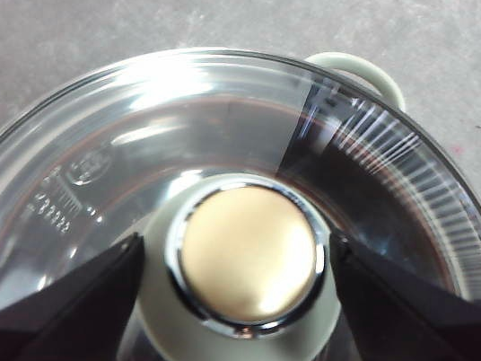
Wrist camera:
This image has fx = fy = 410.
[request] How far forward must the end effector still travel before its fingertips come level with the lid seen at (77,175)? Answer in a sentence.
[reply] Along where the gripper points, the separation between its tips and the lid seen at (77,175) is 81 mm.
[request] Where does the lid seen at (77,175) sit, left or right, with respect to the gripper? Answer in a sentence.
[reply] To reach the lid seen at (77,175), the hand has to go left.
